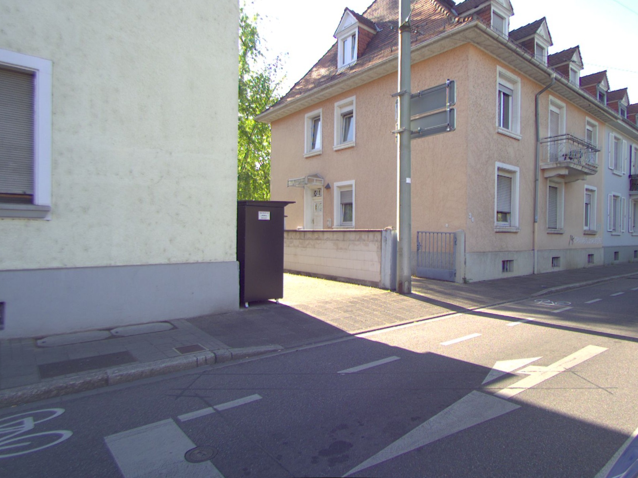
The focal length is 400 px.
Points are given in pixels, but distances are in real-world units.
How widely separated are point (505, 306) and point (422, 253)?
4.68 metres

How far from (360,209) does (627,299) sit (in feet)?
29.4

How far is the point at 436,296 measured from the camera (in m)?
9.25

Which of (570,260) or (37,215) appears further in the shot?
(570,260)

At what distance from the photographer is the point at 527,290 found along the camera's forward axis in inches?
421

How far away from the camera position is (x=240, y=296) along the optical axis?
7.35 m

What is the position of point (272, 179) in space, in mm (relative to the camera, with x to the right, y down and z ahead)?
(-2472, -3050, 21047)

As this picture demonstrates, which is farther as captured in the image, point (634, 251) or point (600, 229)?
point (634, 251)

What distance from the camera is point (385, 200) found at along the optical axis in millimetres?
14612

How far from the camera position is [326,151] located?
17352 mm

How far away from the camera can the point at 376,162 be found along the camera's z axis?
1495 cm

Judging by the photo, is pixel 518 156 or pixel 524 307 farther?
pixel 518 156

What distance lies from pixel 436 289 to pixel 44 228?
8.31 meters

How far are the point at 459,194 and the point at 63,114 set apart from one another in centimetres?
1028

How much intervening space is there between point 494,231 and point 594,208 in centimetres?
1017

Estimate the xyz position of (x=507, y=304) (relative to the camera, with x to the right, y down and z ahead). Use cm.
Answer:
(426, 142, 879)

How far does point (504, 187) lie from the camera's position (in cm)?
1365

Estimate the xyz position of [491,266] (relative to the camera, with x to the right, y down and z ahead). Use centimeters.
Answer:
(564, 86, 1273)

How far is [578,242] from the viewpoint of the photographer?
17467 millimetres

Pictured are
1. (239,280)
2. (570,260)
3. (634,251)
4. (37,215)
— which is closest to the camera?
(37,215)

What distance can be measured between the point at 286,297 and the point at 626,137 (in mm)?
23146

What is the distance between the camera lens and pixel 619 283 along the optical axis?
12.5 meters

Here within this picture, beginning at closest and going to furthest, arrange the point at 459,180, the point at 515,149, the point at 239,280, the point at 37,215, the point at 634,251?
the point at 37,215, the point at 239,280, the point at 459,180, the point at 515,149, the point at 634,251
